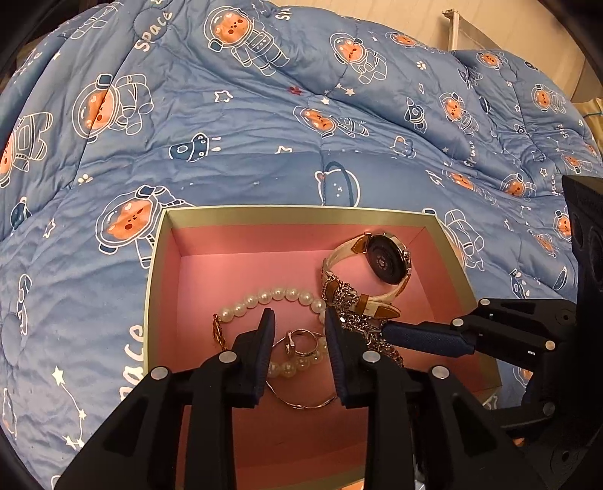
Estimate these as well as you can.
point-to-point distance the blue bed quilt at x=246, y=123–the pink-lined cardboard box at x=159, y=271 - 22 cm
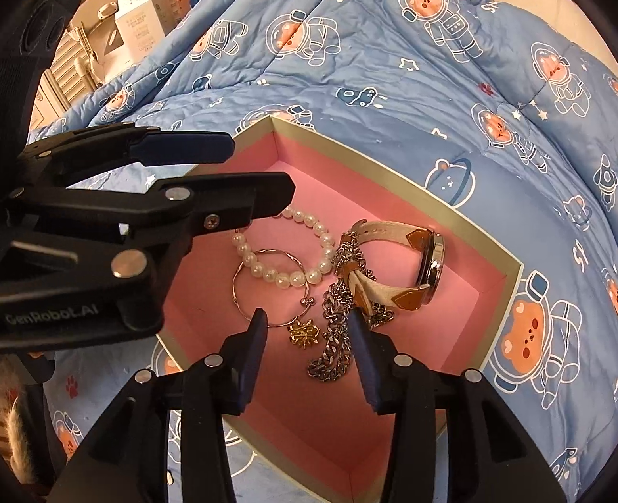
point-to-point distance the spot at pixel x=479, y=181–the gold charm at x=304, y=332 - 17 cm
